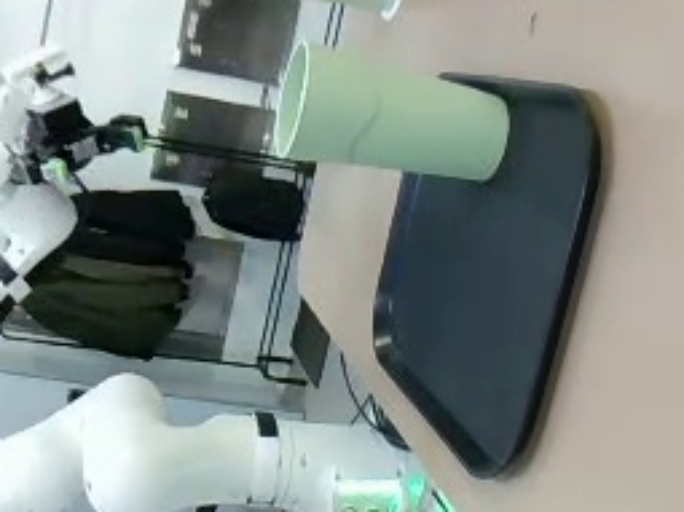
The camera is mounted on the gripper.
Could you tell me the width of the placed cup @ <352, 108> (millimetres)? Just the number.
71
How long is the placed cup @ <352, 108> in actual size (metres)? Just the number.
0.171
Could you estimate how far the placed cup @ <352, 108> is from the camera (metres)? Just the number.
0.650
